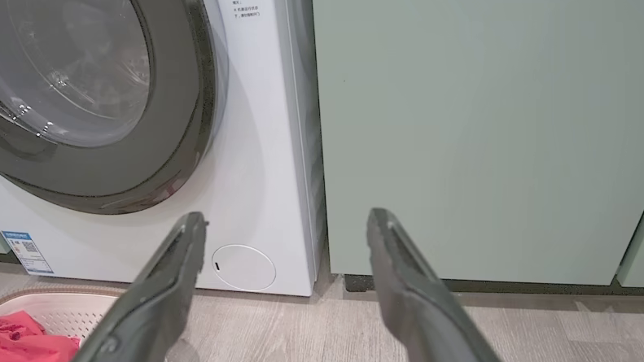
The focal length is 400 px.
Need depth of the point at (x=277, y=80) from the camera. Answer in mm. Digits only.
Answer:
471
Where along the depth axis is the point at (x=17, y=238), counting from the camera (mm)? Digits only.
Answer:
709
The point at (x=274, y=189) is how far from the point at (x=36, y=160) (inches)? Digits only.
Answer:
14.2
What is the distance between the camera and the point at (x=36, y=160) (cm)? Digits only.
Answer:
55.0
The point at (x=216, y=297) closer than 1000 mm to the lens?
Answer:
Yes
